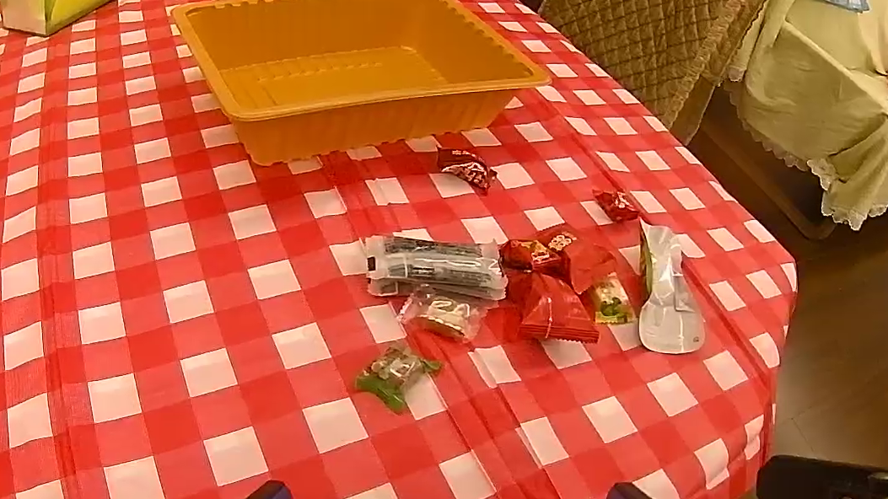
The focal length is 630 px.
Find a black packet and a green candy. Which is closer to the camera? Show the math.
Black packet: at (432, 265), depth ≈ 39.0 cm
Green candy: at (395, 375), depth ≈ 34.7 cm
Depths: 34.7 < 39.0
Answer: green candy
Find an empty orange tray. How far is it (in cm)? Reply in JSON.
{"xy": [374, 21], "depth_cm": 57.5}
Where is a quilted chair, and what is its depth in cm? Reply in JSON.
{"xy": [651, 17], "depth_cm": 100.6}
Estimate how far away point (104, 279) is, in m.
0.36
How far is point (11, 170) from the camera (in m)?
0.40
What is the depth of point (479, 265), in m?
0.40
